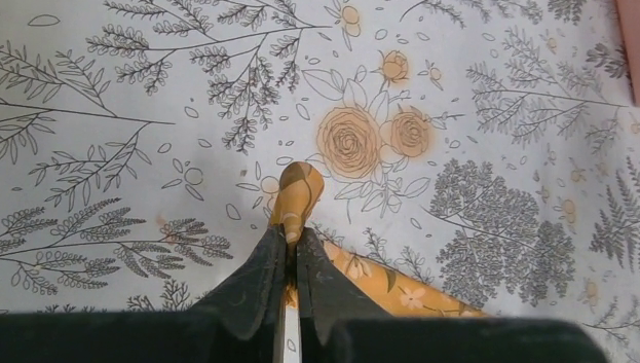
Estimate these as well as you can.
[request] farther from camera: the spot at pixel x=563, y=243 or the spot at pixel x=188, y=140?
[reply] the spot at pixel x=563, y=243
[request] distance camera the spot at pixel x=213, y=307
I need it in centimeters.
[reply] 7.8cm
[request] I'd like the distance from the camera to the spot at pixel x=625, y=80. I need it in centimeters.
[reply] 36.2cm
[request] I'd like the distance from the camera to the spot at pixel x=245, y=19. I need it in centimeters.
[reply] 21.7cm
[request] The spot at pixel x=73, y=281 is how far from the camera? I need it in centimeters.
[reply] 17.0cm
[request] What distance separates the spot at pixel x=563, y=243 from the spot at pixel x=245, y=19? I need it in centimeters.
[reply] 25.3cm
